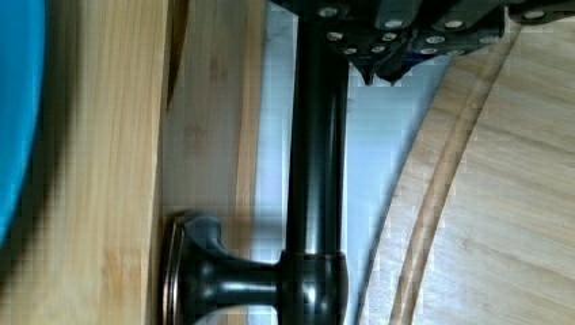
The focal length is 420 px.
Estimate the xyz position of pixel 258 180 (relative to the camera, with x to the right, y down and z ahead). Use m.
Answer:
(-0.018, 0.012, 0.214)

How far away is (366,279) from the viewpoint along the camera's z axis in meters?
0.203

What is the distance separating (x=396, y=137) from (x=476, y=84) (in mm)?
46

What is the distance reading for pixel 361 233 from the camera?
20.6 centimetres

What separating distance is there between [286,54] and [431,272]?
130mm

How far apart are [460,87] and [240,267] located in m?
0.145

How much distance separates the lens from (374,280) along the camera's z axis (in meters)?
0.203

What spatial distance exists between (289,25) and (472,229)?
0.446ft

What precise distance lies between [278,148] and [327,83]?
0.307 feet

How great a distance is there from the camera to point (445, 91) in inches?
8.08

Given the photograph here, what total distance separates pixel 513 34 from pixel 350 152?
0.316 ft

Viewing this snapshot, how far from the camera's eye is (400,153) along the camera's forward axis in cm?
20.6

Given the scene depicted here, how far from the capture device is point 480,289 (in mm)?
196

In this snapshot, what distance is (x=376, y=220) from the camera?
20.5 centimetres

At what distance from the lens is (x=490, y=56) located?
0.204 m

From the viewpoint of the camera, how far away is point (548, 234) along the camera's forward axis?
19.4 centimetres

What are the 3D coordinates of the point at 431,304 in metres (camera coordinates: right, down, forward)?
(0.065, 0.069, 0.199)

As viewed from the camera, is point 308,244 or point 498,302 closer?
point 308,244

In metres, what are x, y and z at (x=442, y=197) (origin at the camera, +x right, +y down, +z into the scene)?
(0.072, 0.019, 0.202)

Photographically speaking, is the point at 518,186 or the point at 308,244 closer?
the point at 308,244
